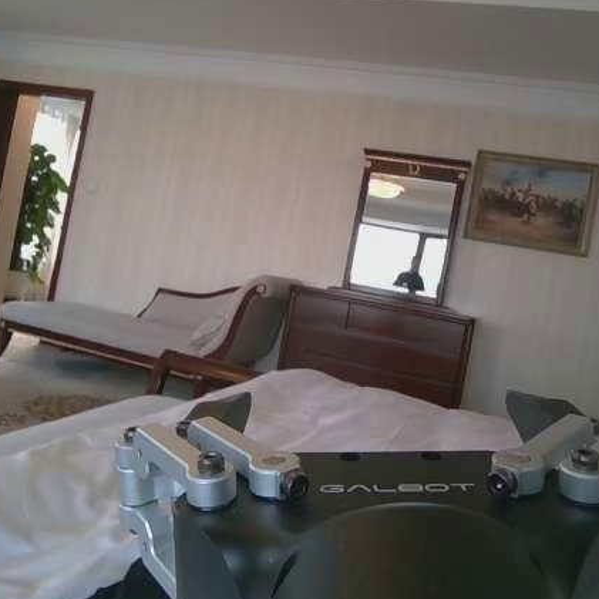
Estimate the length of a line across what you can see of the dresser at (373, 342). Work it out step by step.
Physical size ≈ 111.3 cm
Opposite edges: (285, 326), (467, 361)
Apparent size = sqrt((467 - 285)^2 + (361 - 326)^2) = 185 px
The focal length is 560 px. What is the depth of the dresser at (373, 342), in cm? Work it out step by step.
Distance = focal length * physical size / apparent size = 560 * 111.3 / 185 = 336.9 cm
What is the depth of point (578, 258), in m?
3.568
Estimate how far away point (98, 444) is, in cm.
89.6
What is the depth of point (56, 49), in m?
4.509
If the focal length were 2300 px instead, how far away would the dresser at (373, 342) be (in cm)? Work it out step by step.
Distance = focal length * physical size / apparent size = 2300 * 111.3 / 185 = 1383.7 cm
